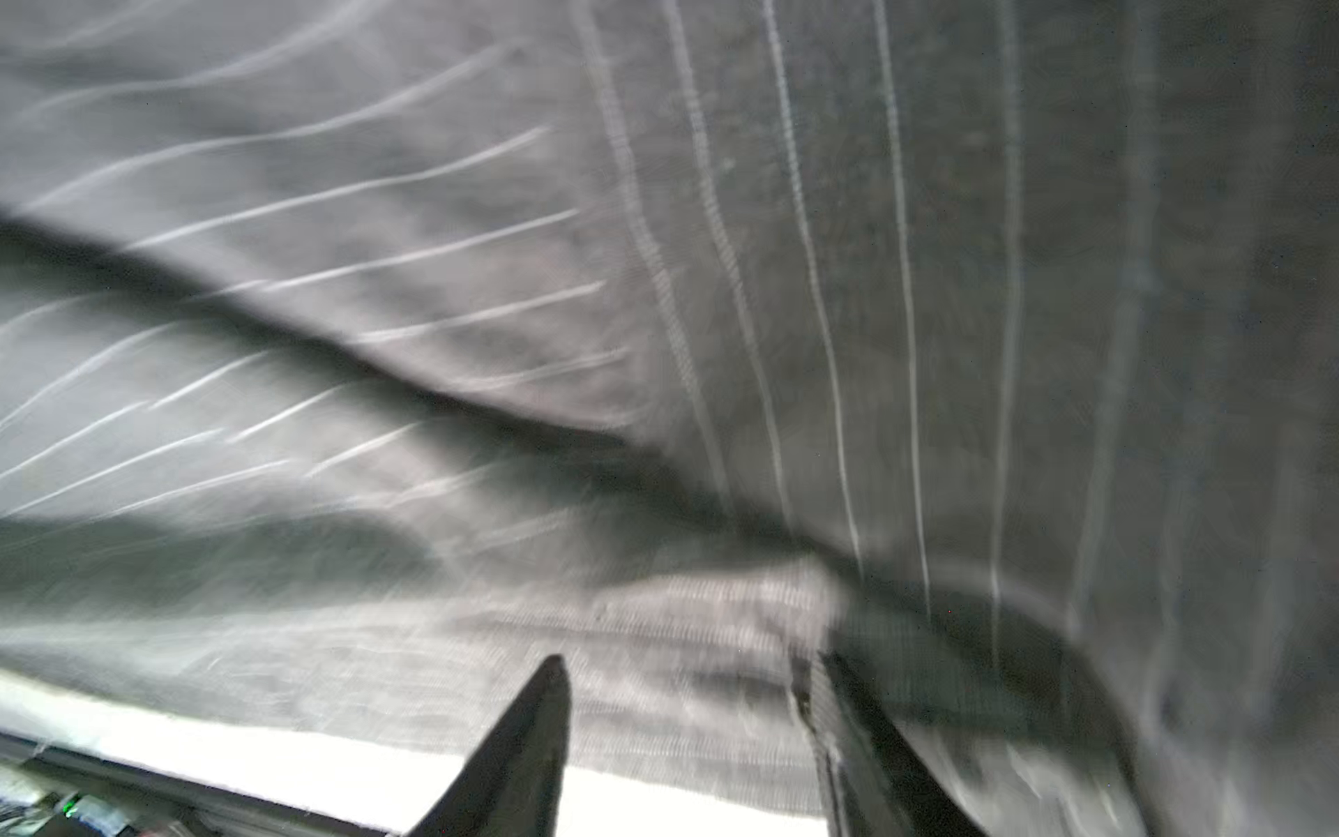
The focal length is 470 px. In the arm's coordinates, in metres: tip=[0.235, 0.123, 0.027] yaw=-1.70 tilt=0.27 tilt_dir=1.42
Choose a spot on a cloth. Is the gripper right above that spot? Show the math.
Cloth: at (671, 341)
Spot straight below the gripper: (695, 625)
Gap right in the picture ≈ -0.004 m
Gap up in the picture ≈ 0.062 m
Picture right, in the arm's axes = (cos(yaw), sin(yaw)) = (cos(-1.70), sin(-1.70)) = (-0.129, -0.992)
Picture up, in the arm's axes = (-sin(yaw), cos(yaw)) = (0.992, -0.129)
Move = gap right × picture right + gap up × picture up = -0.004 × (-0.129, -0.992) + 0.062 × (0.992, -0.129) = (0.062, -0.004) m
Target = tip + move = (0.235, 0.123) + (0.062, -0.004) = (0.297, 0.119) m
Distance to move = √(0.062² + (-0.004)²) = 0.062 m
Lined up (within 0.02 m)? 0.062 ≥ 0.02, so no
